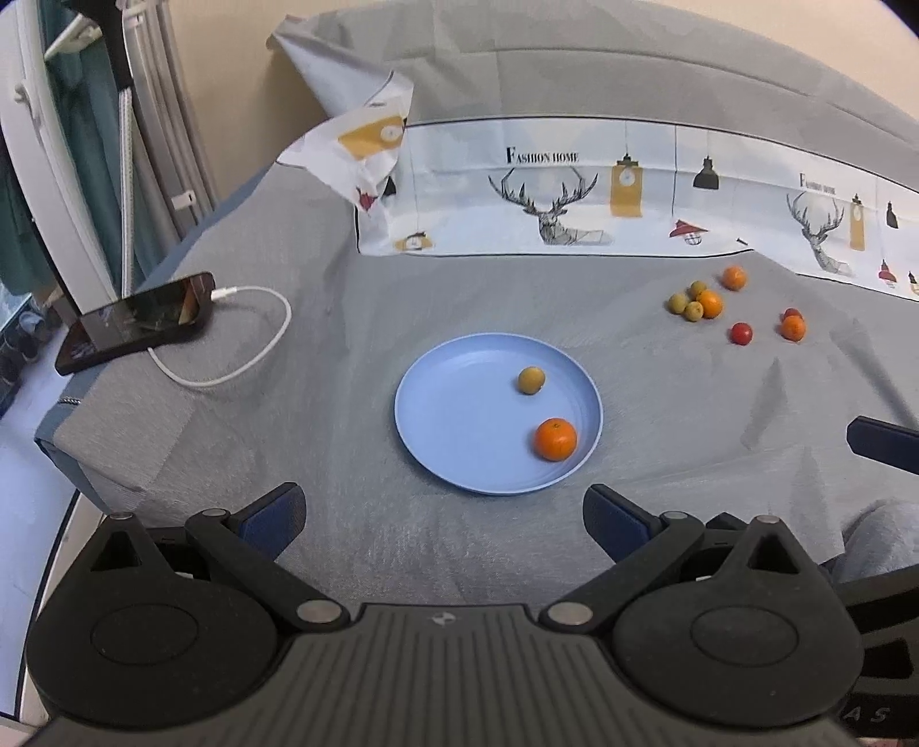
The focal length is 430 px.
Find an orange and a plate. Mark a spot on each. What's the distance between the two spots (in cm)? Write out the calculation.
Orange: at (556, 436), depth ≈ 35.8 cm
Plate: at (464, 418), depth ≈ 40.5 cm
Gap across the image ≈ 7.9 cm
Depth gap = 40.5 − 35.8 = 4.7 cm
Straight-line distance = √(gap across the image² + depth gap²) = √(7.9² + 4.7²) = 9.2 cm
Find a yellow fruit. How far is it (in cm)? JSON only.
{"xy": [531, 380], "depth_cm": 41.2}
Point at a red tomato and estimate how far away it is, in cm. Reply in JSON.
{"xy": [741, 333], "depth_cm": 45.2}
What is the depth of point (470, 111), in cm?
59.5
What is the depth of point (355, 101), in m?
0.563
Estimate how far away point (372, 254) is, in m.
0.613
